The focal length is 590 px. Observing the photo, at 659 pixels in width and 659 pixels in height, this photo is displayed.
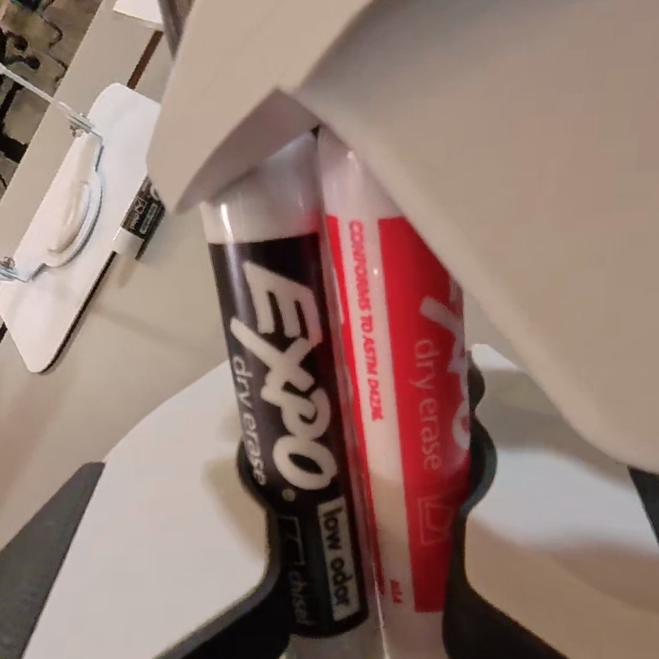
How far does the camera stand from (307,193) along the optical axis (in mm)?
76

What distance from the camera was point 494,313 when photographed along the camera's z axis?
0.050 metres

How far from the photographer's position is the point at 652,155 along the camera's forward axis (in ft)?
0.133

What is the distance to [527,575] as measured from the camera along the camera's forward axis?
0.069 m

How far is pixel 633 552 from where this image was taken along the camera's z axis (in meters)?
0.071

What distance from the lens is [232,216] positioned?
76mm

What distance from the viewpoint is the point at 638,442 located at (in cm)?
4.6

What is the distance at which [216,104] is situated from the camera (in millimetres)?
58

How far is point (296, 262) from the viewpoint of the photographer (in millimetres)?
77
